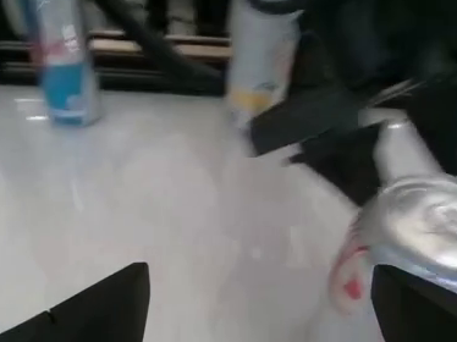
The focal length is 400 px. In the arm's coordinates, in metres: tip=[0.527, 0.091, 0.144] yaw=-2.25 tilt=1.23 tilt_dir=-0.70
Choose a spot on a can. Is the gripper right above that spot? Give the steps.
Can: pixel (353, 327)
Going straight down, the gripper lands: below the picture
Gap right in the picture ≈ 0.045 m
Gap up in the picture ≈ 0.026 m
Picture right, in the arm's axes = (cos(yaw), sin(yaw)) = (cos(-2.25), sin(-2.25)) = (-0.628, -0.778)
Picture up, in the arm's axes = (-sin(yaw), cos(yaw)) = (0.778, -0.628)
Move = gap right × picture right + gap up × picture up = 0.045 × (-0.628, -0.778) + 0.026 × (0.778, -0.628) = (-0.008, -0.051) m
Target = tip + move = (0.527, 0.091) + (-0.008, -0.051) = (0.519, 0.040) m
Distance to move = √((-0.008)² + (-0.051)²) = 0.052 m
Lined up (within 0.02 m)? 0.052 ≥ 0.02, so no
